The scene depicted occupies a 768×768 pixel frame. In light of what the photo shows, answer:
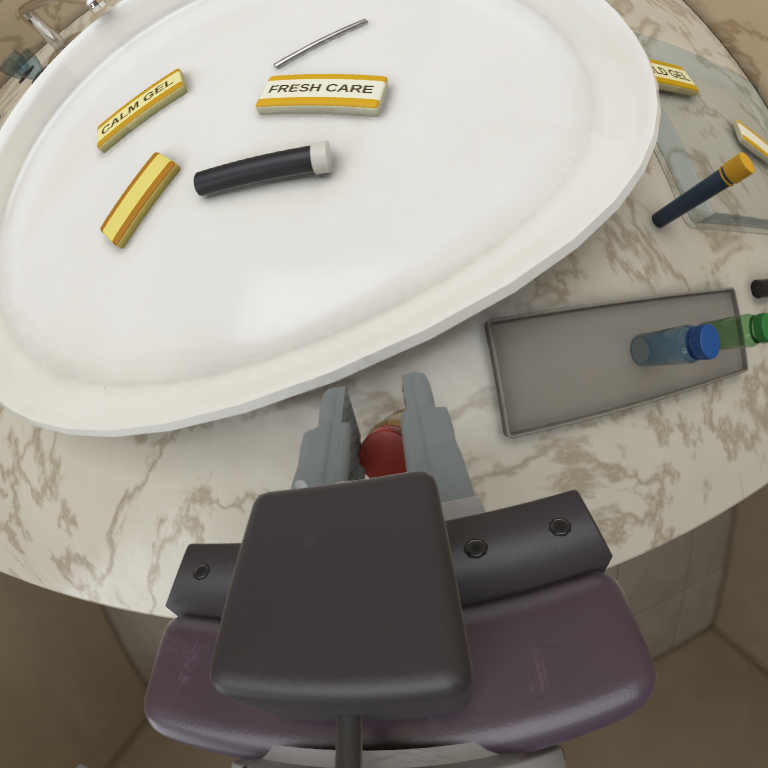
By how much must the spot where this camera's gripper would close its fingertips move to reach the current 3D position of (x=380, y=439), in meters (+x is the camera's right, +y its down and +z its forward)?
(0.000, 0.013, -0.013)

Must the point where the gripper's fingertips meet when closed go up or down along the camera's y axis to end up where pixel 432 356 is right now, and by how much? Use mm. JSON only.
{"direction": "up", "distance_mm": 31}

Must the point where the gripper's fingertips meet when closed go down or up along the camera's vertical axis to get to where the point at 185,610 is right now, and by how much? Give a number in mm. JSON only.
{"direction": "down", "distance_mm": 39}

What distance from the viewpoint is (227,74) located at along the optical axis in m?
0.26

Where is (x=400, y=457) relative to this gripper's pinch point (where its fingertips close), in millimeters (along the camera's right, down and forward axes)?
(9, 20, -14)

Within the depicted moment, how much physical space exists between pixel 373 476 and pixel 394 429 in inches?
0.86

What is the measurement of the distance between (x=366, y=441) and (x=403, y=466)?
19mm

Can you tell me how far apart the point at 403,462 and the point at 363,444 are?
0.72 inches

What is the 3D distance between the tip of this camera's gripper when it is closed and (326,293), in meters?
0.13

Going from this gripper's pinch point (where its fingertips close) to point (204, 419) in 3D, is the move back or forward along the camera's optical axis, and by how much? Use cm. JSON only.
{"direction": "forward", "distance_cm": 2.6}

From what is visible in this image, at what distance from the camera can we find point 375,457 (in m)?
0.15

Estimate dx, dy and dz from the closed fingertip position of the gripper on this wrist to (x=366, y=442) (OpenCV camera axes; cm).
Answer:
(-0.5, 1.4, -1.2)

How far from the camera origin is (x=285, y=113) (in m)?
0.26

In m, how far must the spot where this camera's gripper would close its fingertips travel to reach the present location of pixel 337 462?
0.05

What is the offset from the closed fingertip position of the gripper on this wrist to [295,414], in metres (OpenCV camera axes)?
(-0.067, 0.014, 0.112)

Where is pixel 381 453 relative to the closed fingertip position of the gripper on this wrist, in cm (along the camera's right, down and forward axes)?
(0.1, 1.9, -1.3)

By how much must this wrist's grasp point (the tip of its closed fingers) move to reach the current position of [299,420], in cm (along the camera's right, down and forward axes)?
(-6.4, 1.8, 11.2)

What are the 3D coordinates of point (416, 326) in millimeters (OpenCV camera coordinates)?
(16, -29, 178)

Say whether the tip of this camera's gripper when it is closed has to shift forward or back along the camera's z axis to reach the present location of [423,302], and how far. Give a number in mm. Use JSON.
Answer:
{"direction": "forward", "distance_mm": 53}

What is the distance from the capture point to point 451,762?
28 millimetres
